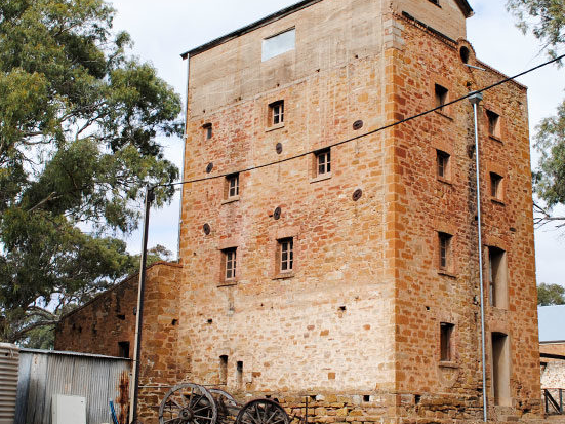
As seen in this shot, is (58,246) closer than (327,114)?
No

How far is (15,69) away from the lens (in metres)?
21.9

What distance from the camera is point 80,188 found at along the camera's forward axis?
23.1 meters

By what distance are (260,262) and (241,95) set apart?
5295 mm

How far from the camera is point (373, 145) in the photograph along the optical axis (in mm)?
18562

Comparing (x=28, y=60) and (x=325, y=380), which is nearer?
(x=325, y=380)

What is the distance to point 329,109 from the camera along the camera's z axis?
1979cm

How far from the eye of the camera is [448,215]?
1946 centimetres

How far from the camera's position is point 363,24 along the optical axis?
19.6 meters

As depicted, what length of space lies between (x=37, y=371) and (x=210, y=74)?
10725mm

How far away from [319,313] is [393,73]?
6272mm

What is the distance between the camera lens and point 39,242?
22097 mm

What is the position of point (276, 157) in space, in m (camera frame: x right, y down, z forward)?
(-0.17, -1.52, 20.77)

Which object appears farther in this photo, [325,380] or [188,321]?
[188,321]

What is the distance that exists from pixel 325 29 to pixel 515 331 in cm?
994

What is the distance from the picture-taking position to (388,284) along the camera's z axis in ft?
56.7

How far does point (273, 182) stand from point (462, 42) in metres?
6.83

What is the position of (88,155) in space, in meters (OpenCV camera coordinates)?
(-5.90, -1.72, 22.57)

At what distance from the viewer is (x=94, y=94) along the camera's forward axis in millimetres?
25937

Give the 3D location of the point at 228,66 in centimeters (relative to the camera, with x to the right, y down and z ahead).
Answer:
(-169, -454, 2315)

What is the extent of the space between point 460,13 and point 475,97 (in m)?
2.97
